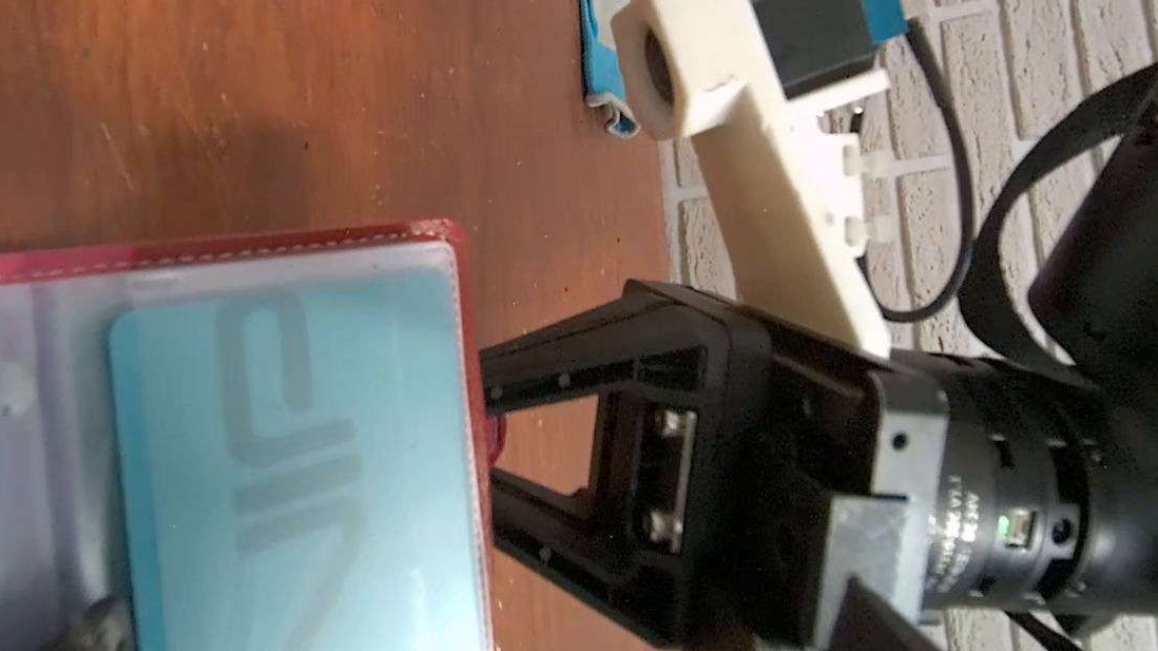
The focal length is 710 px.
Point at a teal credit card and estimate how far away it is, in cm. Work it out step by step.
Pixel: (302, 528)
Edges: (131, 576), (482, 541)
Size in the image = sqrt((482 - 131)^2 + (576 - 541)^2) = 353 px
True size ≈ 5.4 cm
Depth = focal length * true size / size in the image = 710 * 5.4 / 353 = 10.9 cm
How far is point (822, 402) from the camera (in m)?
0.135
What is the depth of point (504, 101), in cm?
27.9
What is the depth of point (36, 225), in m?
0.099
